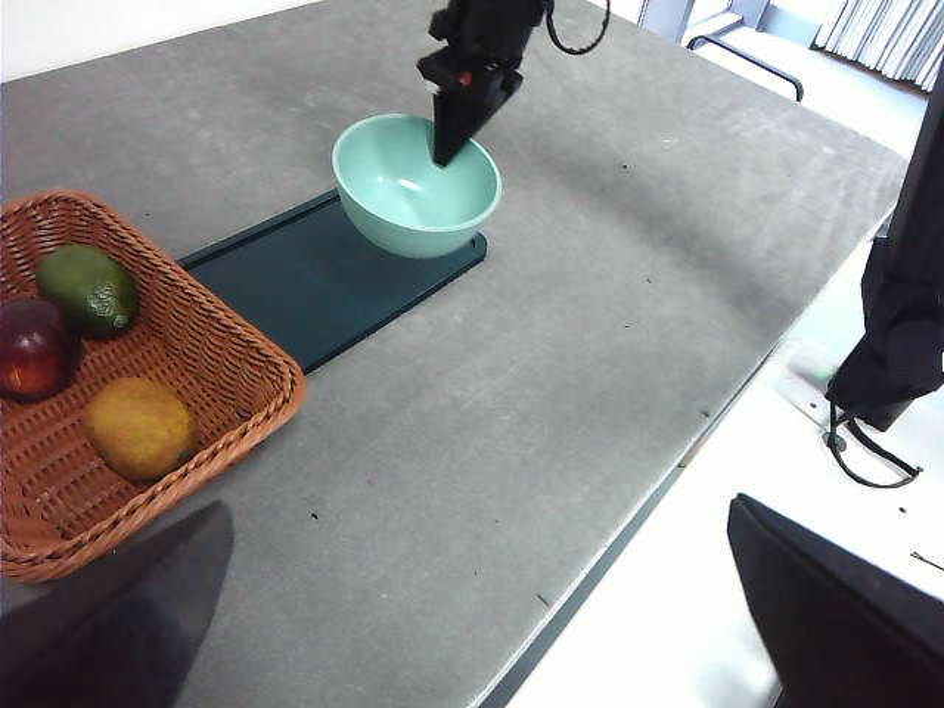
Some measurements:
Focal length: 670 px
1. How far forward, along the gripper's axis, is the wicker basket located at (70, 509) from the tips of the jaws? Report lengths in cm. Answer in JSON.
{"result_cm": 25.0}
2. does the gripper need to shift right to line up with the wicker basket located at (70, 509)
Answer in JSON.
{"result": false}
